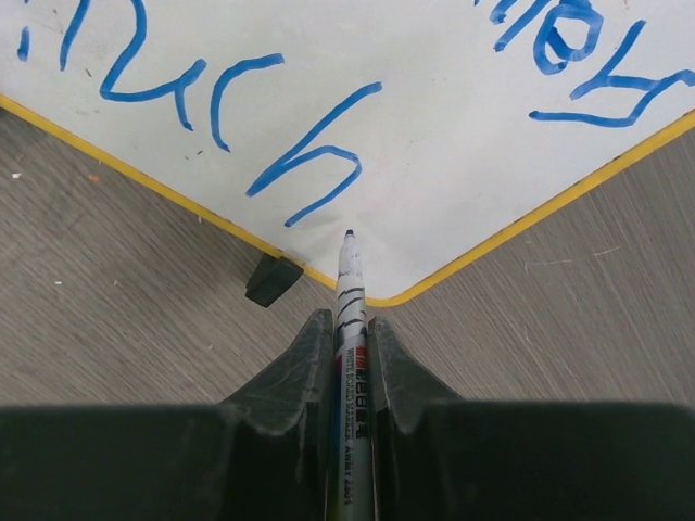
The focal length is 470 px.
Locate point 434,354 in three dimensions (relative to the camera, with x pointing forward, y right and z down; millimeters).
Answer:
(300, 56, 60)

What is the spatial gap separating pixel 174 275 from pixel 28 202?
6.8 cm

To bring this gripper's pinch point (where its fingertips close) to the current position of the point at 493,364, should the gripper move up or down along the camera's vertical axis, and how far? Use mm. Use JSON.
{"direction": "down", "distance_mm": 52}

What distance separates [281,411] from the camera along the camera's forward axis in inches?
2.88

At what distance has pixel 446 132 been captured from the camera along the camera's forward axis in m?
0.159

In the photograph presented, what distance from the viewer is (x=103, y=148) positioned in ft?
0.623

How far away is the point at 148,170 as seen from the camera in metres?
0.196

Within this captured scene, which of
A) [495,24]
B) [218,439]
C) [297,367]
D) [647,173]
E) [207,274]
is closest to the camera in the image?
[218,439]

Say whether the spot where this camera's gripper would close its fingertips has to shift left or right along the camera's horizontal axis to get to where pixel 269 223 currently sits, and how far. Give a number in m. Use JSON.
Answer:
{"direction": "left", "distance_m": 0.035}

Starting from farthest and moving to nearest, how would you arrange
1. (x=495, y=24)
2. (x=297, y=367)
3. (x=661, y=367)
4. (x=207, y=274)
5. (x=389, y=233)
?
(x=661, y=367) → (x=207, y=274) → (x=389, y=233) → (x=495, y=24) → (x=297, y=367)

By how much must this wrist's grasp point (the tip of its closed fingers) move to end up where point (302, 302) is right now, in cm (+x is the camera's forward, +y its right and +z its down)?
(11.2, -2.6, 0.3)

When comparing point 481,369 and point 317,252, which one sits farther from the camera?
point 481,369

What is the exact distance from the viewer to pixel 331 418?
4.15 inches

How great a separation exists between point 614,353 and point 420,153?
0.297 meters

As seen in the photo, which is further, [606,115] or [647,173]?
[647,173]

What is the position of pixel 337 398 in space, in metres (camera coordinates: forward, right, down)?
(0.109, -0.002, 0.032)

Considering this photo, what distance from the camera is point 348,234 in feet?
0.599

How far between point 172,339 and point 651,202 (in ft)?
1.182

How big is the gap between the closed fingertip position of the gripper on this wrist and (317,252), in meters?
0.074

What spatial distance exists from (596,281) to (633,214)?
0.061 m

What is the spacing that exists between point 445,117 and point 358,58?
3.4 centimetres

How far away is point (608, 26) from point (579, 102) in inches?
0.91

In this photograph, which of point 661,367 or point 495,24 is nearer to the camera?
point 495,24

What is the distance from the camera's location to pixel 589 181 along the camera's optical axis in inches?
6.49

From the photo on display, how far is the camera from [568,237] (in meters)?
0.331

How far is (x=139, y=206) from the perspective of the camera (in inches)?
8.77

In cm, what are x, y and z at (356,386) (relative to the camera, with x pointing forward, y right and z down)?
(10.9, 0.2, 2.9)
